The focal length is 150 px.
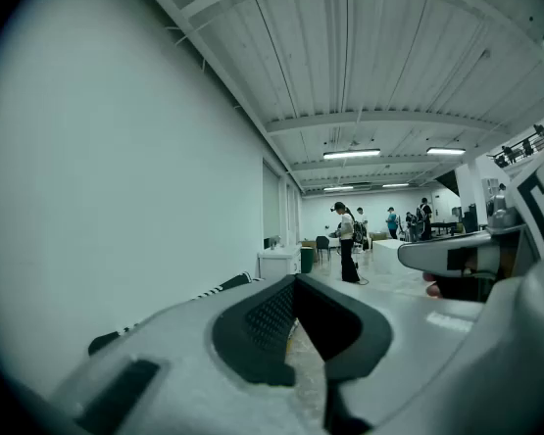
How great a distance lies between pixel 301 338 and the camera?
1.253 metres

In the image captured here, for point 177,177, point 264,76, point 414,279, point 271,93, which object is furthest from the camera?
point 414,279

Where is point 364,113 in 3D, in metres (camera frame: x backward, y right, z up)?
(-1.616, 1.328, 1.530)

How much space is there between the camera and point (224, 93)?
1.380m

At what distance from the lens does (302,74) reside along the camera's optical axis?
1.208m

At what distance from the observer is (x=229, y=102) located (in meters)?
1.495

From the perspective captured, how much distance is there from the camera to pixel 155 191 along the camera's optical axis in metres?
0.800

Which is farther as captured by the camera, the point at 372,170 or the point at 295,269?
the point at 372,170

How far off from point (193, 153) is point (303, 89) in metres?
1.503

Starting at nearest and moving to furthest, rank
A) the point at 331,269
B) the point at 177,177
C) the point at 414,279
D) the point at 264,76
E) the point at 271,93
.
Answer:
the point at 177,177
the point at 264,76
the point at 271,93
the point at 414,279
the point at 331,269

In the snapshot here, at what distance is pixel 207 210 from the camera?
1.250 m

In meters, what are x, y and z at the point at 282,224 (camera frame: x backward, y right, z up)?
(-3.794, 0.274, -0.191)

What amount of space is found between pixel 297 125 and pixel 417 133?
8.120ft

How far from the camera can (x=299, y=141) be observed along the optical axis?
2659 millimetres

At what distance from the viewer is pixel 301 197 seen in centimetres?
484.4

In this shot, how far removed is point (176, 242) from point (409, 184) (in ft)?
19.183

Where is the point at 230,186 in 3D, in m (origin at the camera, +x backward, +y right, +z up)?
(-1.584, -0.454, 0.333)

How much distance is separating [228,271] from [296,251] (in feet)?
3.981

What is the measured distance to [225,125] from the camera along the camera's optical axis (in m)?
1.463

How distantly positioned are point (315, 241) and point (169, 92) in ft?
14.792

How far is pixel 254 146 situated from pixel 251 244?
1477 mm

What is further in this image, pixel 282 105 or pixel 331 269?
pixel 331 269

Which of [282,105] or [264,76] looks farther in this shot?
[282,105]
